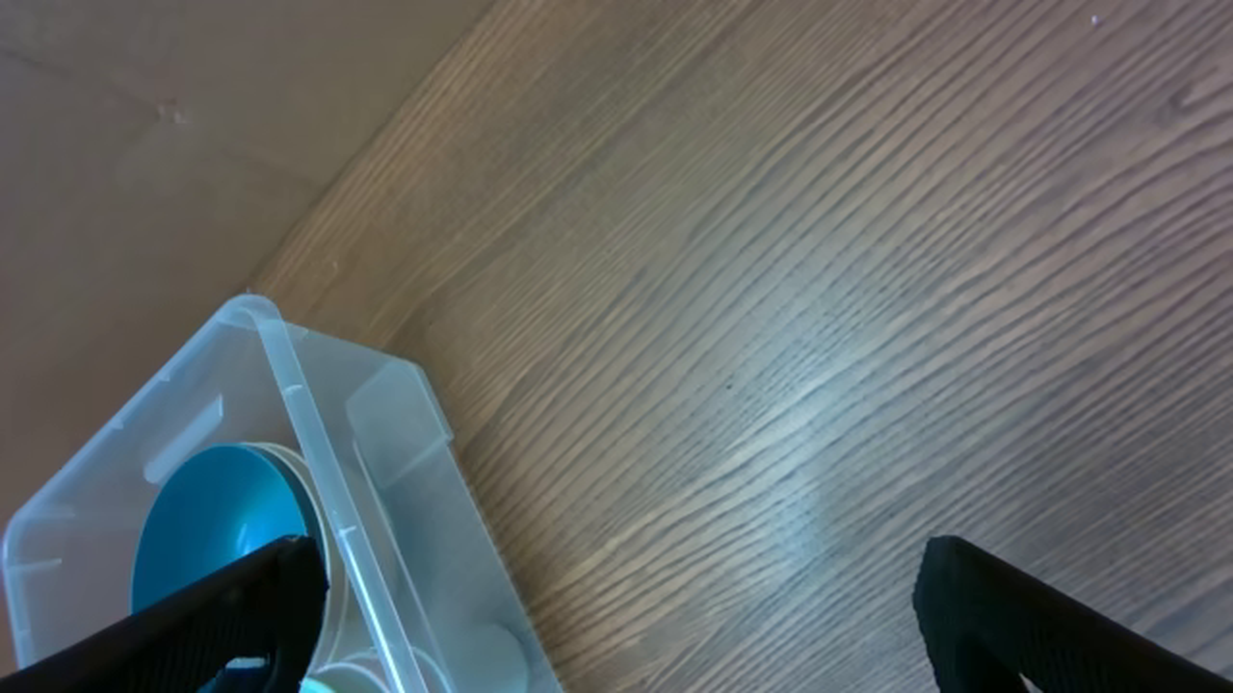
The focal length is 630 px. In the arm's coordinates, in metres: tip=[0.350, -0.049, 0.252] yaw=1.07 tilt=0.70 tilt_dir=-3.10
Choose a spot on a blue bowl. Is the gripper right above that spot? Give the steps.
Blue bowl: pixel (234, 501)
Where the gripper would land: (810, 479)
Offset right in the image ≈ -0.380 m
Offset up in the image ≈ -0.024 m
Image right, in the arm's axes = (cos(yaw), sin(yaw)) = (cos(1.07), sin(1.07)) = (0.480, 0.877)
Image up, in the arm's axes = (-sin(yaw), cos(yaw)) = (-0.877, 0.480)
Move = offset right * image right + offset up * image up = -0.380 * (0.480, 0.877) + (-0.024) * (-0.877, 0.480) = (-0.161, -0.345) m
Goal = tip + move = (0.350, -0.049) + (-0.161, -0.345) = (0.189, -0.394) m
Distance to move = sqrt((-0.161)^2 + (-0.345)^2) = 0.381 m
Lined up (within 0.02 m)? 0.381 >= 0.02, so no
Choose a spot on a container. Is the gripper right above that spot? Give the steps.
Container: pixel (255, 387)
Where the gripper would land: (810, 479)
Offset right in the image ≈ -0.333 m
Offset up in the image ≈ 0.053 m
Image right, in the arm's axes = (cos(yaw), sin(yaw)) = (cos(1.07), sin(1.07)) = (0.480, 0.877)
Image up, in the arm's axes = (-sin(yaw), cos(yaw)) = (-0.877, 0.480)
Move = offset right * image right + offset up * image up = -0.333 * (0.480, 0.877) + 0.053 * (-0.877, 0.480) = (-0.206, -0.267) m
Goal = tip + move = (0.350, -0.049) + (-0.206, -0.267) = (0.144, -0.316) m
Distance to move = sqrt((-0.206)^2 + (-0.267)^2) = 0.337 m
Lined up (within 0.02 m)? 0.337 >= 0.02, so no
